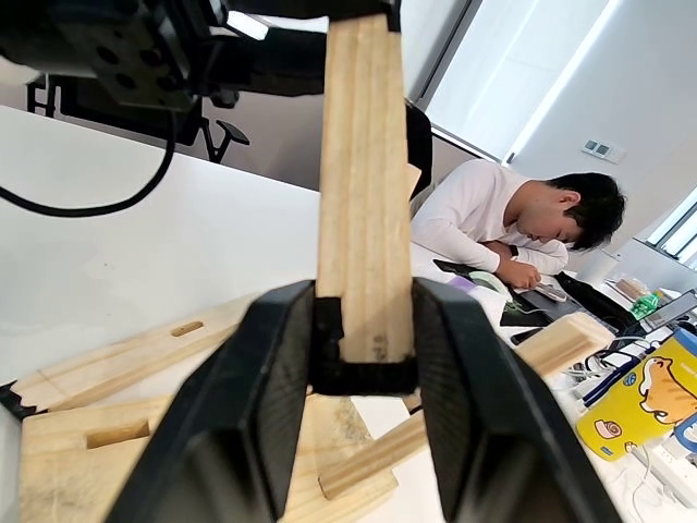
The spot at 212,306 is how far from the camera? Reply in plain English. Answer: 0.379 metres, roughly.
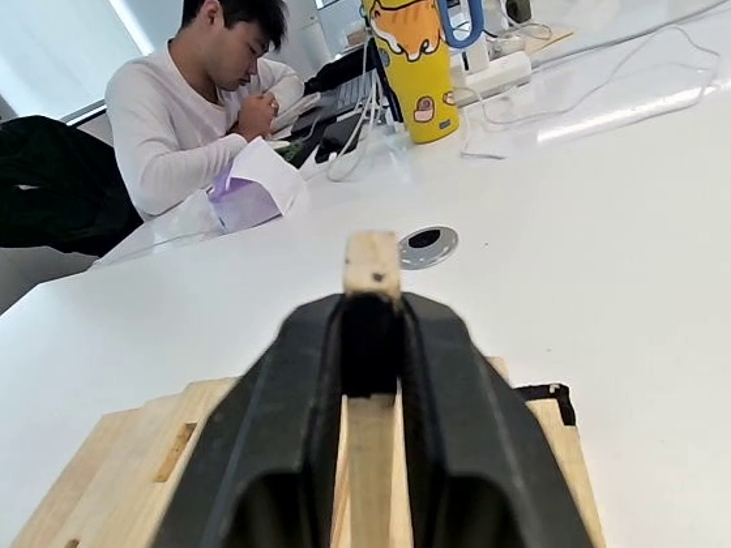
The spot at 106,428 is how far from the camera? Reply in plain English. Answer: 0.268 metres, roughly.
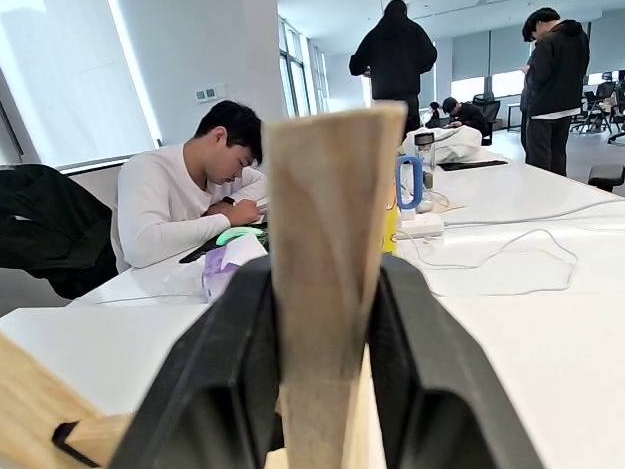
The spot at 547,411 is how far from the camera? Reply in plain English. Answer: 0.256 metres, roughly.
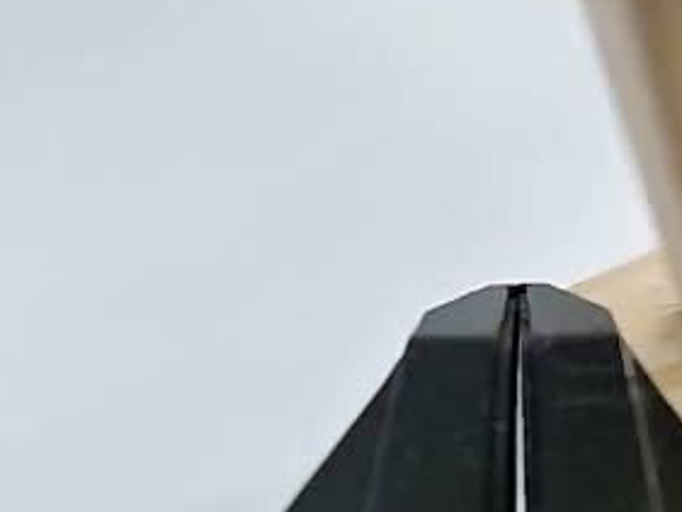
The spot at 459,457 is how far from the camera? Reply in plain English. Answer: 0.064 metres, roughly.
